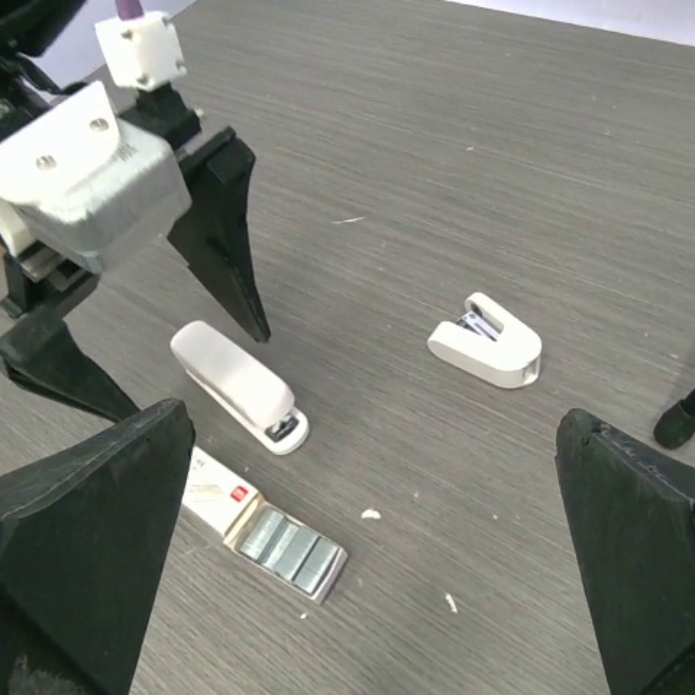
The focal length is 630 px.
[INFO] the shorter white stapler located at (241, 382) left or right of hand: Left.
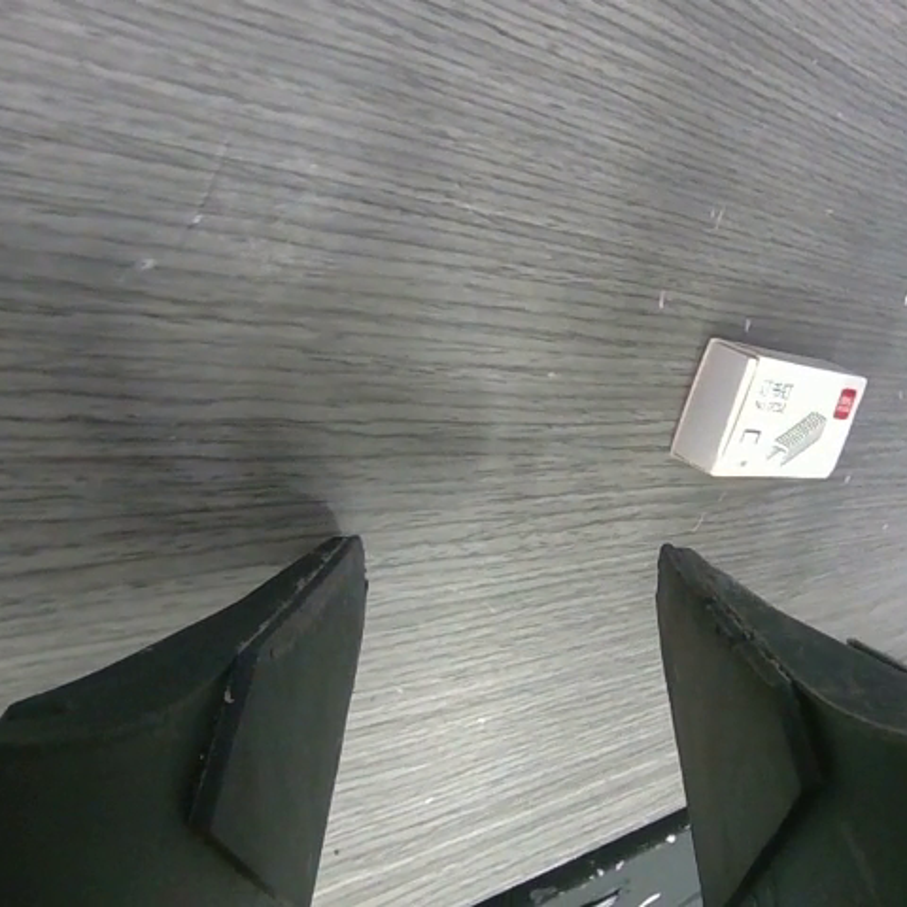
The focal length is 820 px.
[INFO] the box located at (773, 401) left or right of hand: Right.
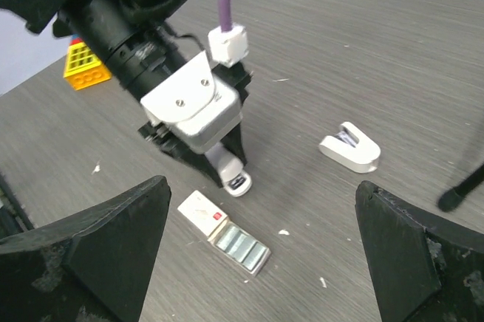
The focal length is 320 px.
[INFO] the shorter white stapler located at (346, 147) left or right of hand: Right.
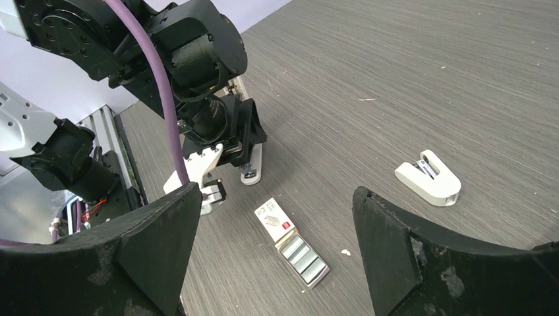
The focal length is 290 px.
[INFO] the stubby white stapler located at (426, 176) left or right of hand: Right.
